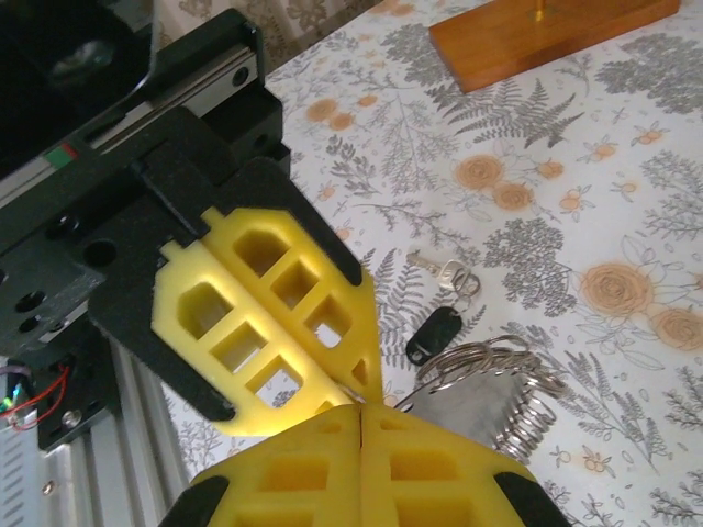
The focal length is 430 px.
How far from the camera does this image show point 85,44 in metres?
0.063

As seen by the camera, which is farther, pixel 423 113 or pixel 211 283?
pixel 423 113

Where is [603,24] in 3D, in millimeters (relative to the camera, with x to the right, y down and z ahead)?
(238, -228, 405)

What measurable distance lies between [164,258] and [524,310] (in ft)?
0.840

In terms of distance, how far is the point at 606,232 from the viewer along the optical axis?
0.303 meters

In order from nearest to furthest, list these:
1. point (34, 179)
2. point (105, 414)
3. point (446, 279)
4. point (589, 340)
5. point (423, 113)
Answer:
point (34, 179), point (589, 340), point (446, 279), point (105, 414), point (423, 113)

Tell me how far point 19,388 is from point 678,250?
1.787 ft

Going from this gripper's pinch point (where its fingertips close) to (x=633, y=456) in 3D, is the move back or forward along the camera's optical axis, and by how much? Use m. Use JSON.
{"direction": "forward", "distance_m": 0.134}

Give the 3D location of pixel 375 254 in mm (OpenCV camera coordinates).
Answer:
(17, -7, 357)

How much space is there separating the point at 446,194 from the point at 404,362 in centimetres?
15.3

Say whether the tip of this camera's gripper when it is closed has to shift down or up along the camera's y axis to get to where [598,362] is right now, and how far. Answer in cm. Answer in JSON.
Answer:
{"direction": "down", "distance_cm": 2.5}

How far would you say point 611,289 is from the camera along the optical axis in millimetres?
280

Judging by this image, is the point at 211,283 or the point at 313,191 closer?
the point at 211,283

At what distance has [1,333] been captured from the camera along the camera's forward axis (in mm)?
96

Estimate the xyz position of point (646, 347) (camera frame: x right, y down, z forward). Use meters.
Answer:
(0.175, 0.050, 0.254)

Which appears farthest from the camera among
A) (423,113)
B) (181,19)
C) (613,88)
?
(181,19)

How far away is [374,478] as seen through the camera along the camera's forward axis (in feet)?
0.205

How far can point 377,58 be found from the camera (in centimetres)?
52.4

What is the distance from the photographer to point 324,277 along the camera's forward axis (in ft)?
0.339

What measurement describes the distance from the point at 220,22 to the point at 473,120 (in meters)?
0.345

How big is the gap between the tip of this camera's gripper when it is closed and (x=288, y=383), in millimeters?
233

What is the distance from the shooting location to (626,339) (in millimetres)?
260

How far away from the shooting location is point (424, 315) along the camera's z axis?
31.2cm

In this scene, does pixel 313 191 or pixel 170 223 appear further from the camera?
pixel 313 191

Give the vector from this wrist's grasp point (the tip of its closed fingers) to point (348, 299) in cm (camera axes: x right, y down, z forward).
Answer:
(-0.3, -2.7, 1.2)

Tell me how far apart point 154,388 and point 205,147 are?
321mm

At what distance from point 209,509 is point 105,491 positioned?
1.091 feet
